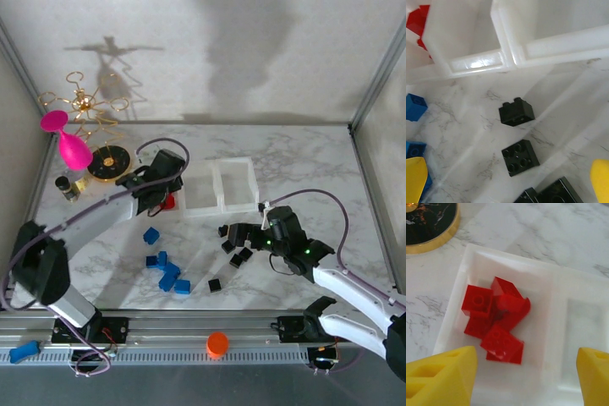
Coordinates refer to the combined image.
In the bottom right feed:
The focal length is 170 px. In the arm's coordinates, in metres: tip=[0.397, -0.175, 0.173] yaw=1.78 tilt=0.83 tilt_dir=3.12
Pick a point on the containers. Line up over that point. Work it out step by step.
Containers: at (557, 313)
Going straight down, the gripper lands at: (504, 353)
Error right in the image: about 0.056 m
Error up in the image: about 0.046 m
Image right, in the arm's axes = (cos(yaw), sin(yaw)) = (cos(1.78), sin(1.78)) = (-0.208, 0.978)
Image up, in the arm's axes = (-sin(yaw), cos(yaw)) = (-0.978, -0.208)
Move = error right * image right + error up * image up = 0.056 * (-0.208, 0.978) + 0.046 * (-0.978, -0.208) = (-0.057, 0.045) m
New position = tip + move = (0.397, -0.175) + (-0.057, 0.045) = (0.340, -0.130) m
Length of the move = sqrt((-0.057)^2 + 0.045^2) = 0.073 m
Lined up before the move (within 0.02 m)? 0.073 >= 0.02, so no
